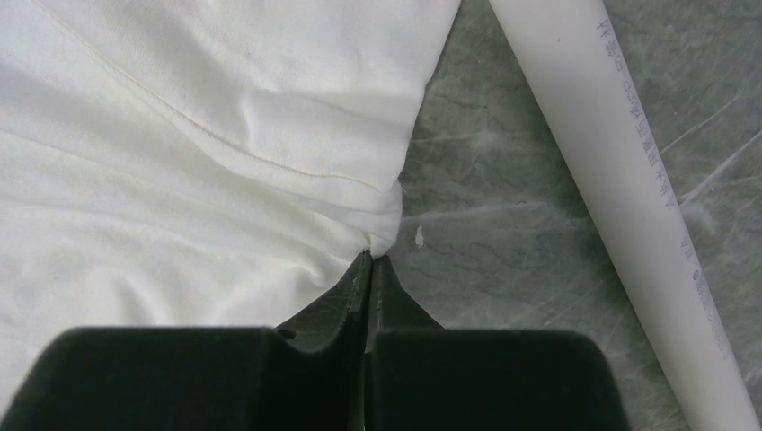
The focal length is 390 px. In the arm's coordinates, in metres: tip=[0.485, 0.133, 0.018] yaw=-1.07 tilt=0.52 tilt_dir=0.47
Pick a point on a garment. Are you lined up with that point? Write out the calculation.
Garment: pixel (180, 136)
Spot straight below the gripper: (373, 256)
Error right in the picture ≈ -0.066 m
Error up in the picture ≈ 0.049 m
Picture right, in the arm's axes = (cos(yaw), sin(yaw)) = (cos(-1.07), sin(-1.07)) = (0.480, -0.877)
Picture up, in the arm's axes = (-sin(yaw), cos(yaw)) = (0.877, 0.480)
Move = error right × picture right + error up × picture up = -0.066 × (0.480, -0.877) + 0.049 × (0.877, 0.480) = (0.011, 0.081) m
Goal = tip + move = (0.485, 0.133) + (0.011, 0.081) = (0.496, 0.214) m
Distance to move = √(0.011² + 0.081²) = 0.082 m
Lined up (within 0.02 m)? 0.082 ≥ 0.02, so no
